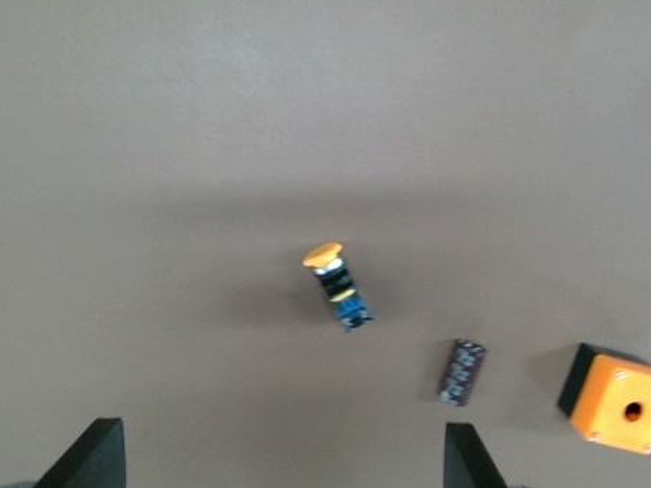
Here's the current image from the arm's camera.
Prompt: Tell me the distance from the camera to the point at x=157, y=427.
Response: Depth: 55.6 cm.

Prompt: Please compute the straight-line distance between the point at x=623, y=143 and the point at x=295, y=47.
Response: They're about 32.3 cm apart.

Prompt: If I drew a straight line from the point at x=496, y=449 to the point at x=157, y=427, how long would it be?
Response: approx 35.6 cm

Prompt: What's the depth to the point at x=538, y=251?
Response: I'd say 53.7 cm.

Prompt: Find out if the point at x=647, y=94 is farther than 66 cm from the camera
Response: no

